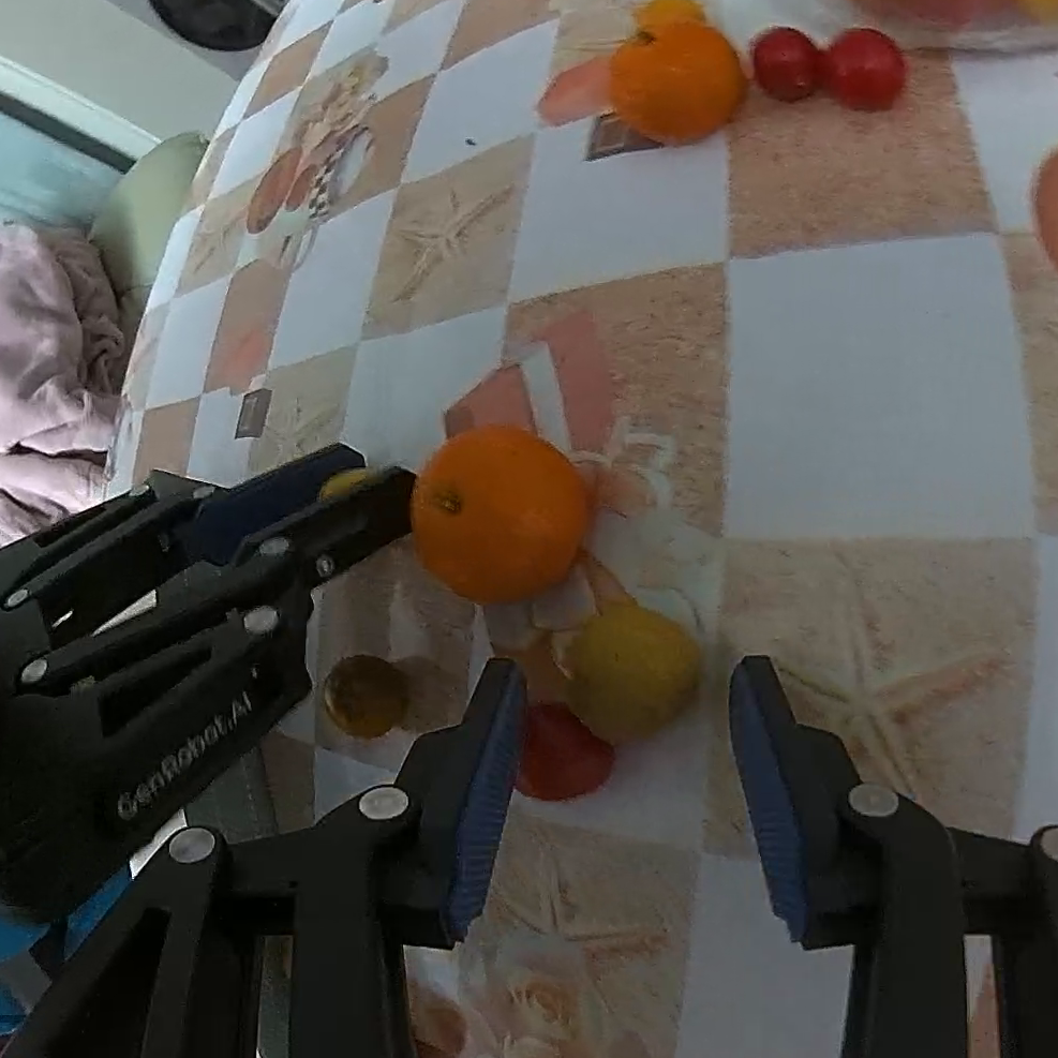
Input: will need to grip the bigger yellow fruit near (x=635, y=670), how wide is it
(Unit: cm) Leave out the unit.
Output: 2.5
Input: Is it the brownish small fruit near (x=364, y=693) or the large orange near (x=498, y=524) that's closer to the camera?
Output: large orange
Input: Range to the red tomato near (x=560, y=750) (cm)? Leave out the unit.
Output: 12.9
Input: What's the distance from my viewpoint to the bigger yellow fruit near (x=635, y=670) (cm)? Leave out the unit.
Output: 11.3
Input: Give the 3D distance separating the brownish small fruit near (x=364, y=693) and the red tomato near (x=560, y=750). (Unit: cm) Leave out the unit.
Output: 5.9
Input: What's the length of the vector from the bigger yellow fruit near (x=635, y=670) to the large orange near (x=498, y=524) (cm)? Leave out the unit.
Output: 4.1
